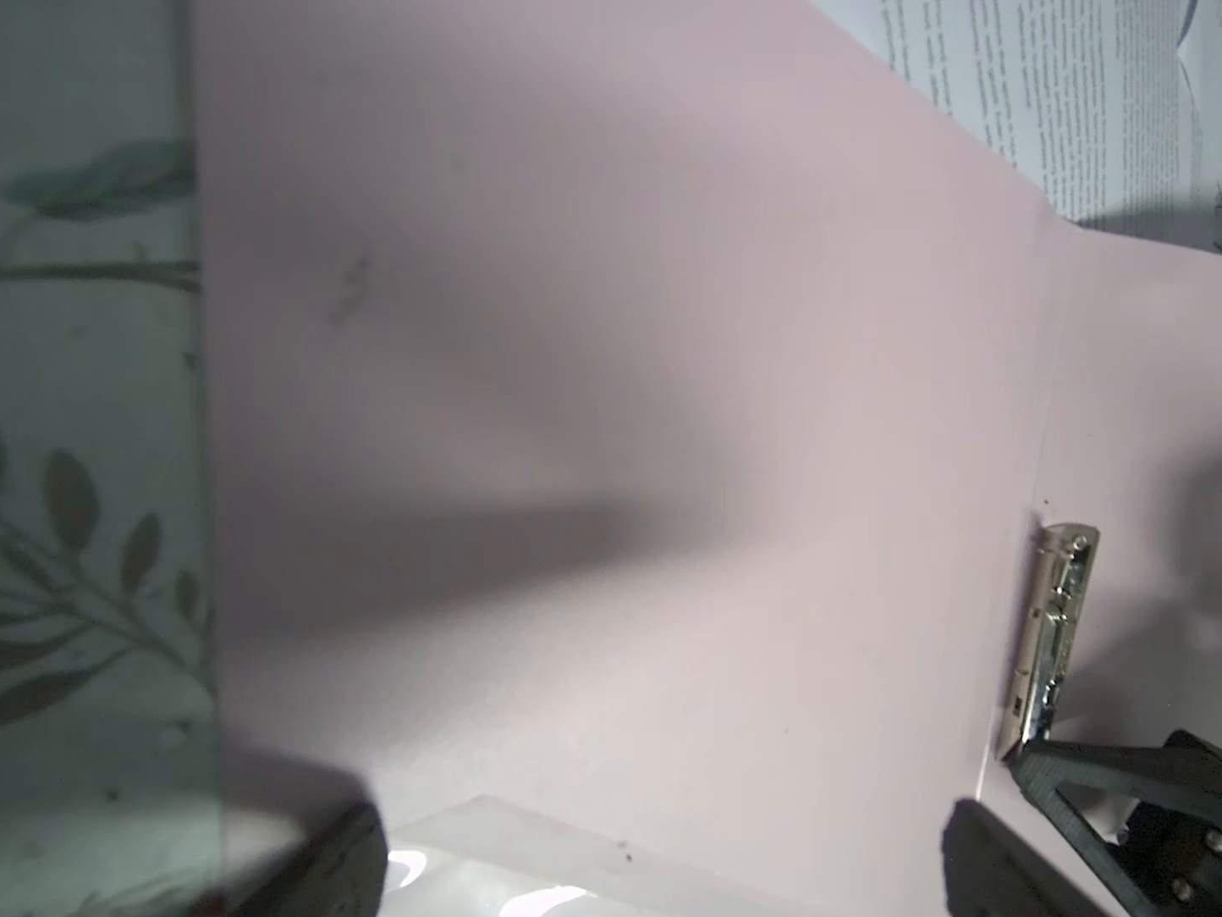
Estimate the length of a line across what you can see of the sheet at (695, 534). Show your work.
Physical span ≈ 17.4 cm
Endpoints: (598, 836), (854, 46)
Span in pixels = sqrt((854 - 598)^2 + (836 - 46)^2) = 830 px
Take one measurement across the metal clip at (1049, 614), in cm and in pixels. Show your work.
Physical span ≈ 9.0 cm
Endpoints: (1016, 753), (1072, 524)
Span in pixels = sqrt((1072 - 1016)^2 + (753 - 524)^2) = 236 px
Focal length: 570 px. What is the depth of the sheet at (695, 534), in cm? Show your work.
Depth = focal length * physical span / span in pixels = 570 * 17.4 / 830 = 11.9 cm
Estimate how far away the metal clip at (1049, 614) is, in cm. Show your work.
Depth = focal length * physical span / span in pixels = 570 * 9.0 / 236 = 21.7 cm
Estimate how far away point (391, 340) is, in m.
0.085
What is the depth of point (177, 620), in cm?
7.6
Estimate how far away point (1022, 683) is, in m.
0.227
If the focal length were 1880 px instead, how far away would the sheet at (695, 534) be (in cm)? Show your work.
Depth = focal length * physical span / span in pixels = 1880 * 17.4 / 830 = 39.4 cm
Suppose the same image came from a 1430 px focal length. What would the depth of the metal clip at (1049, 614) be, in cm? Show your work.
Depth = focal length * physical span / span in pixels = 1430 * 9.0 / 236 = 54.5 cm
